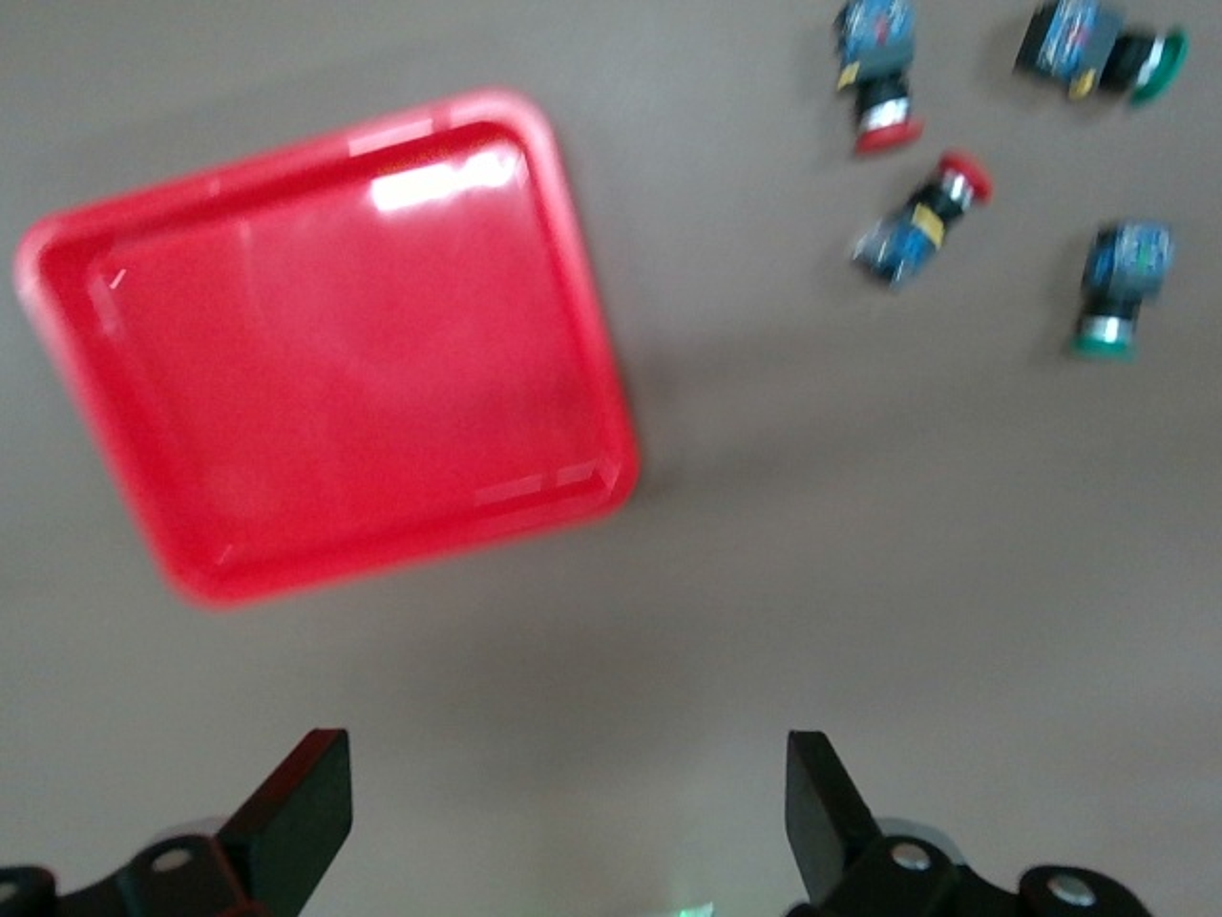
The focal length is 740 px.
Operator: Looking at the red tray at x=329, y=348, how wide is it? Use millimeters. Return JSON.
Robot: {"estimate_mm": 337}
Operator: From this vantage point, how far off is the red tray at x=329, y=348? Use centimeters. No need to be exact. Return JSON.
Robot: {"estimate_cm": 49}
